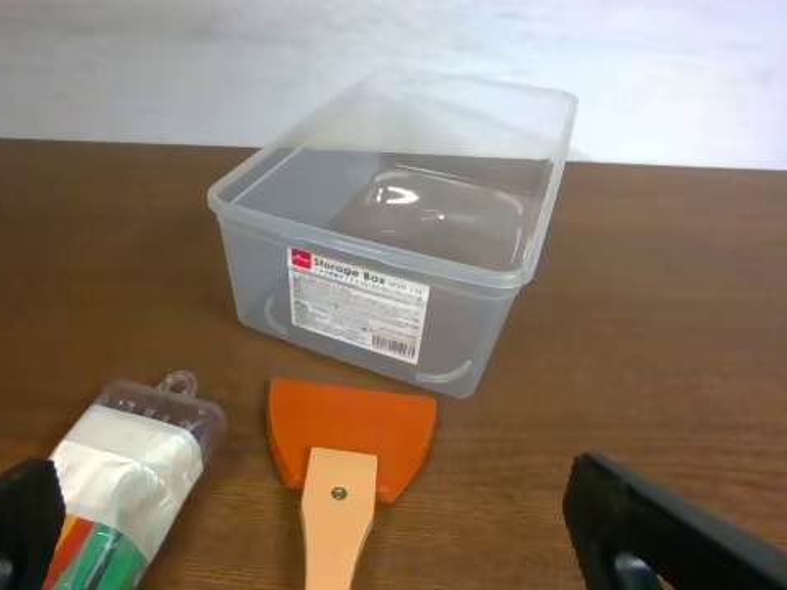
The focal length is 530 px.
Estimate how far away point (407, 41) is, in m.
0.536
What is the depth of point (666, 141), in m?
0.576
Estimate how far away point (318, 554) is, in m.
0.223
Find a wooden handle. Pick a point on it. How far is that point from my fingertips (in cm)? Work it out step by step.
Where the fingertips would meet: at (313, 484), depth ≈ 9.5 cm
Wooden handle: at (350, 451), depth ≈ 27.3 cm
Ahead = object depth − fingertip depth = 27.3 − 9.5 = 17.8 cm
Right of the fingertips ≈ 1.7 cm
Down from the fingertips ≈ 4.6 cm
Total distance = √(ahead² + right² + down²) = √(17.8² + 1.7² + 4.6²) = 18.5 cm
